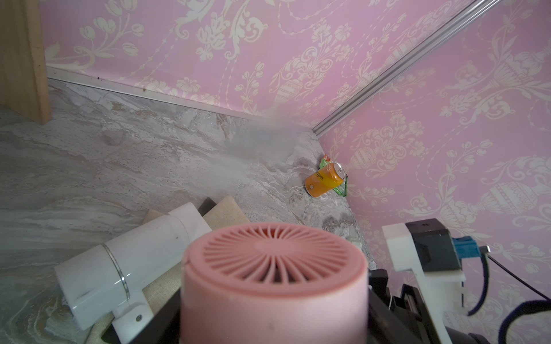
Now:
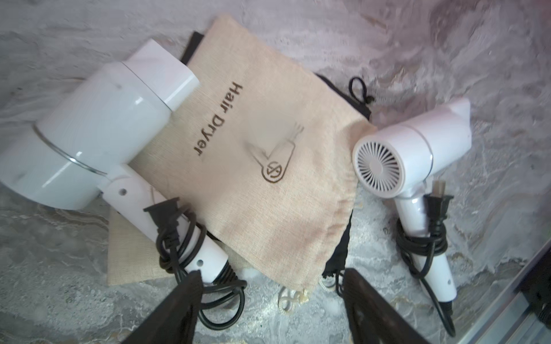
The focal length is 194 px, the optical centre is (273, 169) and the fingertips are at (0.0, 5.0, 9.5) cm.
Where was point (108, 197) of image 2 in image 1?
[125, 321]
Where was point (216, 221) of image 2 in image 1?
out of view
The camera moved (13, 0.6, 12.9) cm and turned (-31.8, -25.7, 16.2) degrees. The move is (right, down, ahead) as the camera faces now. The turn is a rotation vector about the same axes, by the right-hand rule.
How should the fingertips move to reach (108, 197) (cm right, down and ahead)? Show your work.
In image 1: (125, 321)
Lens distortion: small
Without the rotation = (125, 321) rotated by (31.8, 25.7, -16.2) degrees = (268, 193)
Shift in x = 268 − 108 = 160 px
Pixels from centre = 268 − 273 = -5 px
Depth = (focal length × move right − pixels from centre × move ahead) ÷ shift = (194 × 13 − (-5) × 12.9) ÷ 160 = (2522 − (-64.5)) ÷ 160 = 2586.5 ÷ 160 = 16.2 cm
Right of the camera = (x − centre x) × depth ÷ focal length = (108 − 273) × 16.2 ÷ 194 = -13.8 cm
Down from the camera = (y − centre y) × depth ÷ focal length = (197 − 169) × 16.2 ÷ 194 = 2.3 cm
Offset = (right, down, depth) − fingertips = (-13.8, 2.3, 16.2) − (0.0, 5.0, 9.5) = (-13.8, -2.7, 6.7) cm
Between the fingers? no
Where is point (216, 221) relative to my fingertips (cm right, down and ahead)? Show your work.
In image 1: out of view, so can't triangulate
Estimated depth ≈ 20.7 cm
Right of the camera ≈ -6.1 cm
Down from the camera ≈ 5.2 cm
Offset = (right, down, depth) − fingertips = (-6.1, 5.2, 20.7) − (0.0, 5.0, 9.5) = (-6.1, 0.2, 11.2) cm
Between the fingers? no
